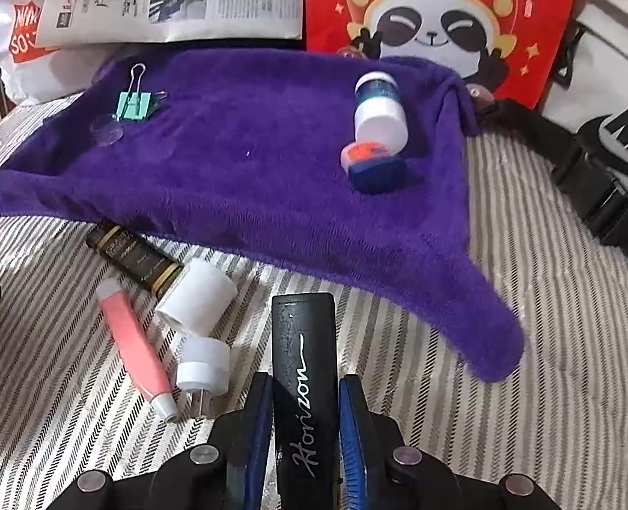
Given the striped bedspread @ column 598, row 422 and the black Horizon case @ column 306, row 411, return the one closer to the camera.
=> black Horizon case
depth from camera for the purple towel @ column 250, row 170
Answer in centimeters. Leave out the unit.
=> 24.4
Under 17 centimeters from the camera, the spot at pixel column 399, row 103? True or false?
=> false
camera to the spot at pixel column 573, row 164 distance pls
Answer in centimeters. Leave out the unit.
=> 23.2
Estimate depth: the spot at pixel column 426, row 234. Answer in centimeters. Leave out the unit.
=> 17.1
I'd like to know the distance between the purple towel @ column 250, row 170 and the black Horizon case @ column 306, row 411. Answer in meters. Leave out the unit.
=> 0.179
